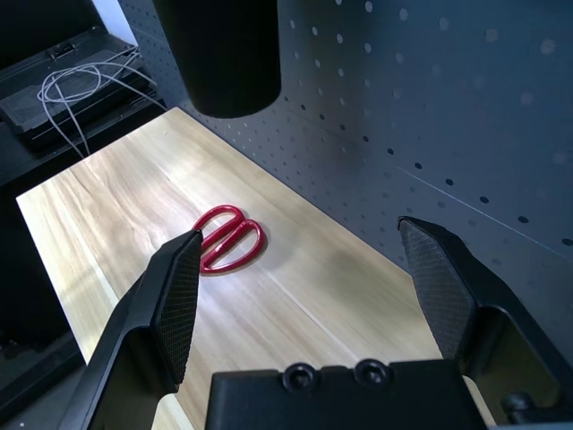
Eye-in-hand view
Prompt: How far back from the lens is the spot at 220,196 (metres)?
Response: 0.441 m

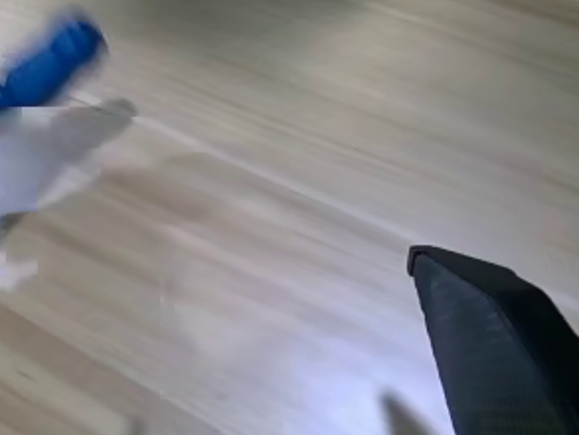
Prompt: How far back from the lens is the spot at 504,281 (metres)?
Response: 0.114 m

